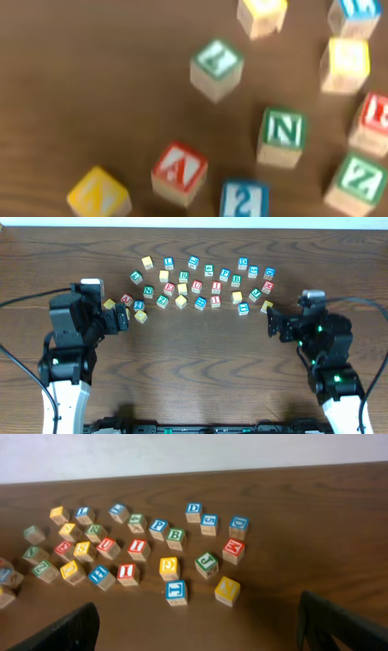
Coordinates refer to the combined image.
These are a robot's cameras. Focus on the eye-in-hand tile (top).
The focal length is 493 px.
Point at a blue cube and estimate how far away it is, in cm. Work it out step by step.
Pixel: (244, 205)
Endpoints: (221, 208), (267, 208)
Size in pixels = 267 - 221 = 46 px
Real size ~ 3.1 cm
Distance from the camera = focal length * real size / size in pixels = 493 * 3.1 / 46 = 33.2 cm
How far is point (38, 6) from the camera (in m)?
0.428
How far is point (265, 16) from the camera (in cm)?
39.2
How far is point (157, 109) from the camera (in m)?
0.386
